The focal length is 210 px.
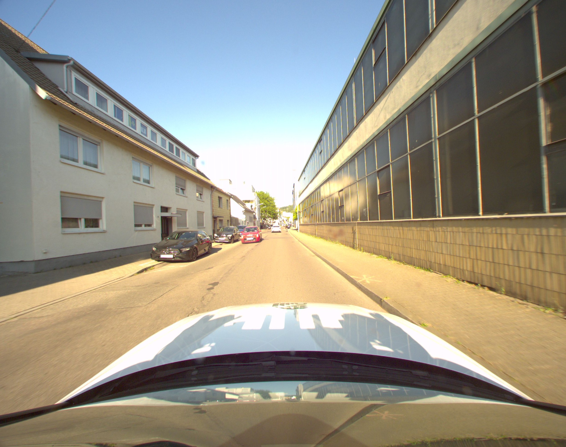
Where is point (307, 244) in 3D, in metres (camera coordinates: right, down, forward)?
(1.39, 1.51, 14.37)

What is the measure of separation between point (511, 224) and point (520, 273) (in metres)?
0.78

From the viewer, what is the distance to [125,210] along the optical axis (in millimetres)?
11466

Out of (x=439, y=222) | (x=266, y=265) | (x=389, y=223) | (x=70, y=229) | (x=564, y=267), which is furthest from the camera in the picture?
(x=70, y=229)

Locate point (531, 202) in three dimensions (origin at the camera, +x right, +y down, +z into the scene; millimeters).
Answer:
(3814, -306, 3299)

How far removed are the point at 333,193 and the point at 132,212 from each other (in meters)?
12.1

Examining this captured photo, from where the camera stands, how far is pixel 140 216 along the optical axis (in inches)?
503

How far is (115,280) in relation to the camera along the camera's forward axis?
6.58 m

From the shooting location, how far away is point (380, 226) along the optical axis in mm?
7793

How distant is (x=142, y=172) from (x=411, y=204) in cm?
1476

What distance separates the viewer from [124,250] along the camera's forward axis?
11.4 metres

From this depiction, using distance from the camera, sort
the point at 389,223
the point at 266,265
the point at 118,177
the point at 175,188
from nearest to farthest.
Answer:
1. the point at 389,223
2. the point at 266,265
3. the point at 118,177
4. the point at 175,188

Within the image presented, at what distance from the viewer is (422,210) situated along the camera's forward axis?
5691 mm

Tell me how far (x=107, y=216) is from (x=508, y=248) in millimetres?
14217

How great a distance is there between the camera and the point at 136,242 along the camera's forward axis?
40.4 ft

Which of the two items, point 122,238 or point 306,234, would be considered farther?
point 306,234

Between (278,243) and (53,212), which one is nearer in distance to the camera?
(53,212)

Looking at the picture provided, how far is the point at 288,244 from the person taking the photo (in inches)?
652

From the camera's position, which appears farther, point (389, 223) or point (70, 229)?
point (70, 229)

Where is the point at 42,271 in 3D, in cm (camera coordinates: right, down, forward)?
(-834, 166, 722)

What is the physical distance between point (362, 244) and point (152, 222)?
13.1 metres

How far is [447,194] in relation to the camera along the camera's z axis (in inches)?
197

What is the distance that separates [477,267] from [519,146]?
85.2 inches
